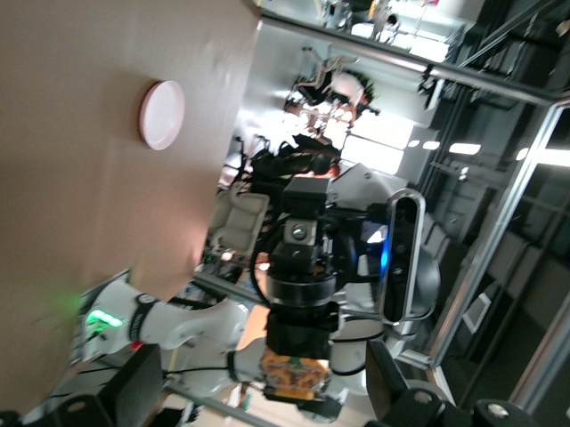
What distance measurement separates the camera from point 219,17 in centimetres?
102.6

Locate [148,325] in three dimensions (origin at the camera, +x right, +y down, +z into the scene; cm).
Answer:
(-35.7, 27.6, 87.7)

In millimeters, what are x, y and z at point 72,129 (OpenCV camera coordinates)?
(-411, -168, 653)

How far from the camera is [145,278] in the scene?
1.14 metres

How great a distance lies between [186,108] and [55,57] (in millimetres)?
464

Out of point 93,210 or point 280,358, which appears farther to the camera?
point 93,210

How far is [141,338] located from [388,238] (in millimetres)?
784

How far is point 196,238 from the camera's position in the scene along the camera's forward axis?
4.787 ft

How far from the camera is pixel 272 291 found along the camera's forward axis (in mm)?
329

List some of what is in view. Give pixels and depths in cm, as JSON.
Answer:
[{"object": "switch", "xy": [290, 378], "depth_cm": 33.9}]

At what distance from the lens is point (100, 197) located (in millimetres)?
793

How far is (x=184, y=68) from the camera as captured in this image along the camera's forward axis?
36.99 inches

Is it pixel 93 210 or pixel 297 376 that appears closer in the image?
pixel 297 376

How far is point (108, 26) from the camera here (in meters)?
0.65

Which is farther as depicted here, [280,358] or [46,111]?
[46,111]

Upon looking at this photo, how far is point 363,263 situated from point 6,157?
571 millimetres

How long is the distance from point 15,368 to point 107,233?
33.2 cm

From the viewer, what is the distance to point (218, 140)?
134.6 cm
